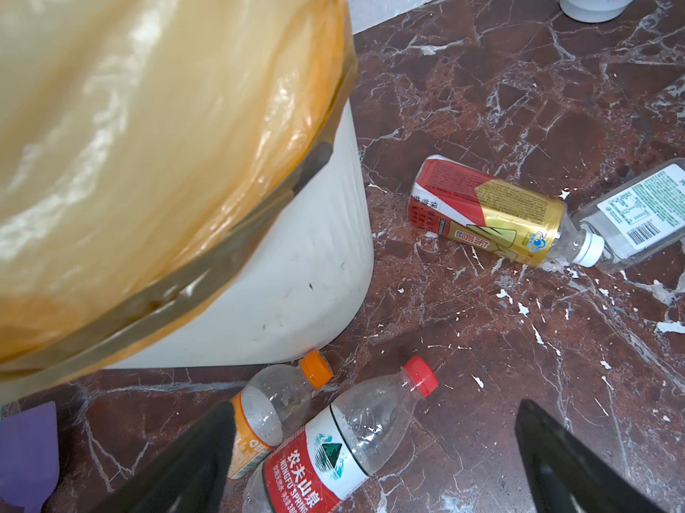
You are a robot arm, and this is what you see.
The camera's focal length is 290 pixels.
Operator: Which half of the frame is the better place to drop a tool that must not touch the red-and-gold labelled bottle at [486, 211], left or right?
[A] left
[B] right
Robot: A
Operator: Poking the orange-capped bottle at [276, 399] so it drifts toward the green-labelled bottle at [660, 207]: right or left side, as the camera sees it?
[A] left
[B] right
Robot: A
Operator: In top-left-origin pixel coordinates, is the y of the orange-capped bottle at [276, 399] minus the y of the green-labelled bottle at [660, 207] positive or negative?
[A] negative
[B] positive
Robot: B
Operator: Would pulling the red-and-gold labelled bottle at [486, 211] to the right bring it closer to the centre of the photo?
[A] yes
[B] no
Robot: B
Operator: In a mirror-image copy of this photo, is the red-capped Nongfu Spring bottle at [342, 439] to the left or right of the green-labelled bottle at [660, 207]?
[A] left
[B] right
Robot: B
